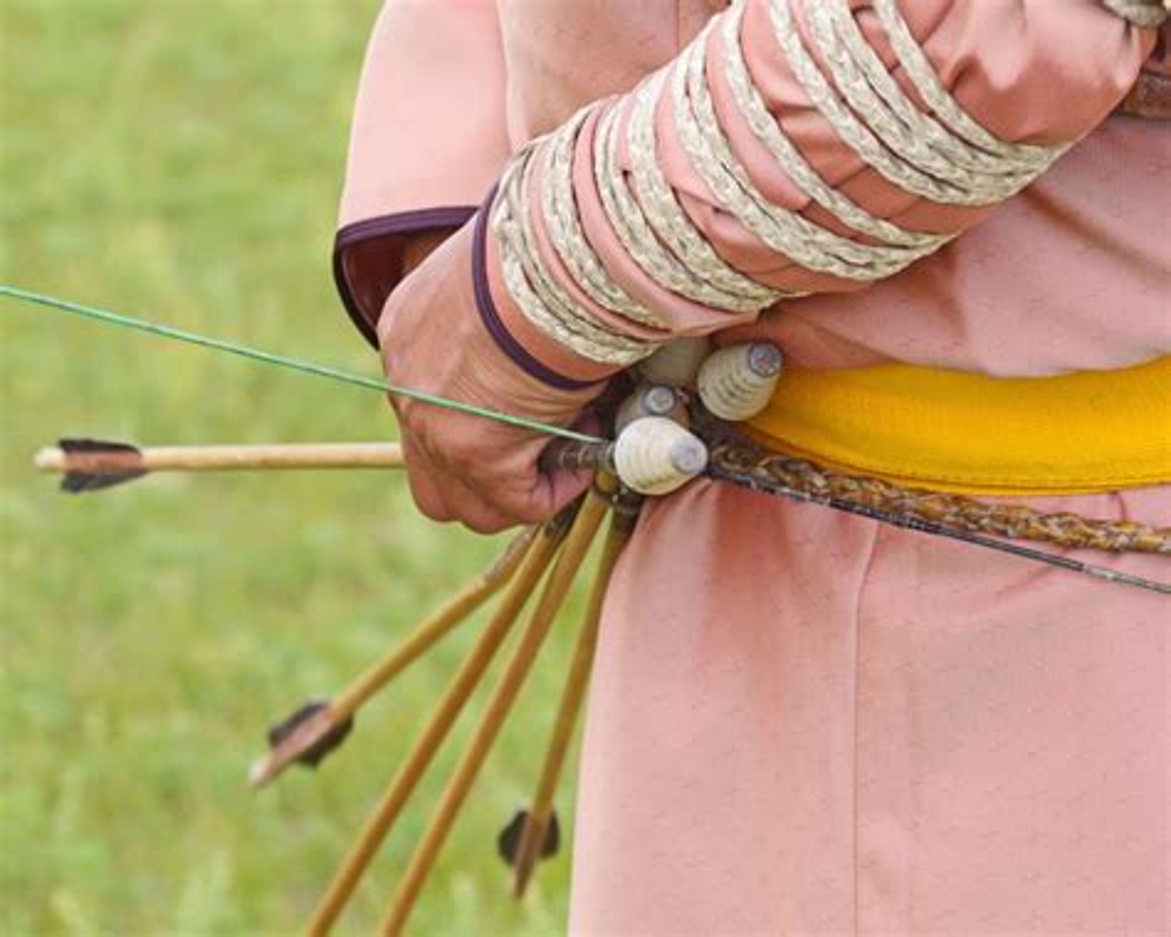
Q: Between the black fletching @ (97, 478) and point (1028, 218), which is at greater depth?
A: I think the black fletching @ (97, 478).
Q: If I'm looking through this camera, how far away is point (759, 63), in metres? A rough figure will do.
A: 1.41 metres from the camera.
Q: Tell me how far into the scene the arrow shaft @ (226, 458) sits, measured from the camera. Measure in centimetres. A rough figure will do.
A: Depth: 176 centimetres.
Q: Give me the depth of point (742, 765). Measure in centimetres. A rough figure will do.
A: It's about 156 centimetres away.
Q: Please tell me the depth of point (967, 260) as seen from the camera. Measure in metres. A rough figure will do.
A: Point (967, 260) sits about 1.48 metres away.
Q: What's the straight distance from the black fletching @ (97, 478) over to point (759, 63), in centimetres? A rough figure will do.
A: That's roughly 51 centimetres.
